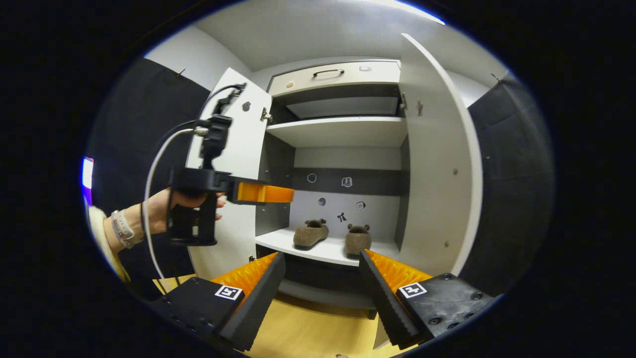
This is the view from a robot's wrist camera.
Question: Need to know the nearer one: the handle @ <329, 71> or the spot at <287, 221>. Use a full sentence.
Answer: Of the spot at <287, 221> and the handle @ <329, 71>, the one nearer the lens is the handle @ <329, 71>.

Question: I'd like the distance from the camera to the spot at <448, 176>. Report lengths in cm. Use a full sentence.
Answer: The spot at <448, 176> lies at roughly 15.7 cm from the camera.

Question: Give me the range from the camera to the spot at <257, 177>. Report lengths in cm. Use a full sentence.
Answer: In camera coordinates, the spot at <257, 177> has a depth of 50.9 cm.

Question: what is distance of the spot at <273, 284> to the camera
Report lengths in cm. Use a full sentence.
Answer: The range from the camera to the spot at <273, 284> is 9.9 cm.

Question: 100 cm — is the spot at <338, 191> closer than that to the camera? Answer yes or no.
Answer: yes

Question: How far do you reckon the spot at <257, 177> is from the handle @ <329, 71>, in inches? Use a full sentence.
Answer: The spot at <257, 177> and the handle @ <329, 71> are 20.9 in apart.

